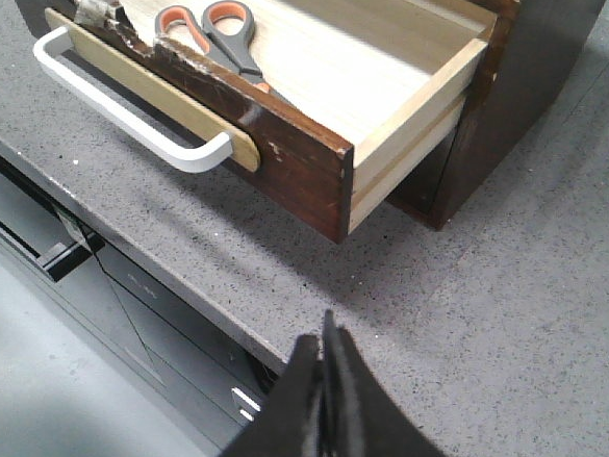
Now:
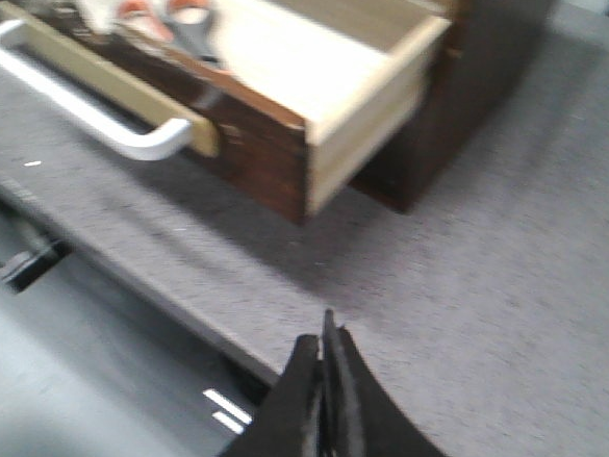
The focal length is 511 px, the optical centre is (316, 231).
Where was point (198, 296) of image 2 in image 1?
[229, 302]
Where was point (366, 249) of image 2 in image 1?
[398, 264]
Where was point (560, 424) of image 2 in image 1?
[588, 456]
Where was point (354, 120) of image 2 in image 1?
[396, 143]
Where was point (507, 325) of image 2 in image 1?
[538, 351]
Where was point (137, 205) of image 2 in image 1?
[174, 208]
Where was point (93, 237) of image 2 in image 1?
[130, 238]
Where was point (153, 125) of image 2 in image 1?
[197, 137]
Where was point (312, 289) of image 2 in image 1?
[342, 302]
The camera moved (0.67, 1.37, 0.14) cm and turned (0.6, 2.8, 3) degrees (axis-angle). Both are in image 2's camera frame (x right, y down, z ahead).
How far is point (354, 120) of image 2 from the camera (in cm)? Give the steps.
Same point in image 1: (396, 143)
Lens distortion: small
With the camera's turn undone = (396, 143) rotated by (-0.6, -2.8, -3) degrees = (366, 146)
Shift in y = 146 - 120 = 26 px
Pixels from centre = 146 - 231 = -85 px
Depth = (focal length · move down - pixels from centre · move ahead) / shift = (511 · 1.37 - (-85) · 0.14) / 26 = (700.07 - (-11.9)) / 26 = 711.97 / 26 = 27.4 cm
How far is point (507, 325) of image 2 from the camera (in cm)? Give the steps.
Same point in image 1: (538, 351)
Lens distortion: small
With the camera's turn undone = (538, 351) rotated by (-0.6, -2.8, -3) degrees = (515, 343)
Shift in y = 343 - 325 = 18 px
Pixels from centre = 343 - 231 = 112 px
Depth = (focal length · move down - pixels from centre · move ahead) / shift = (511 · 1.37 - 112 · 0.14) / 18 = (700.07 - 15.68) / 18 = 684.39 / 18 = 38.0 cm
